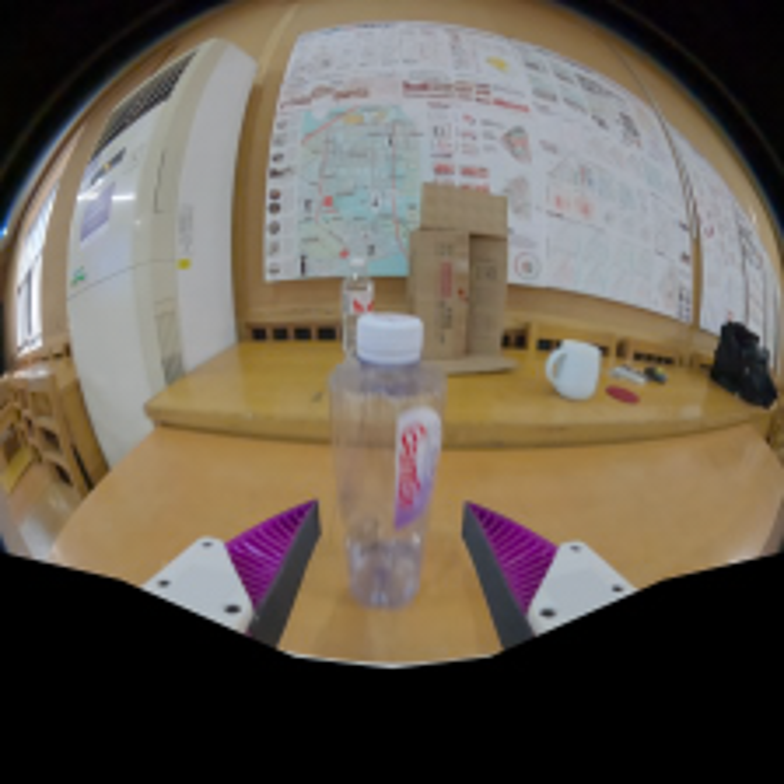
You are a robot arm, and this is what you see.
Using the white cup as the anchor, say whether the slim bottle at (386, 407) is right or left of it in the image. Left.
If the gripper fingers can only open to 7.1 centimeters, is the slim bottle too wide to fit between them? No.
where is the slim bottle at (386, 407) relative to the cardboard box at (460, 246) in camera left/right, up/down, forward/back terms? Left by 14.7 centimeters; down by 31.5 centimeters; back by 45.7 centimeters.
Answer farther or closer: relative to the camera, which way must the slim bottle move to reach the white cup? Farther.
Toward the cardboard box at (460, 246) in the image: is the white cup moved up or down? Up.
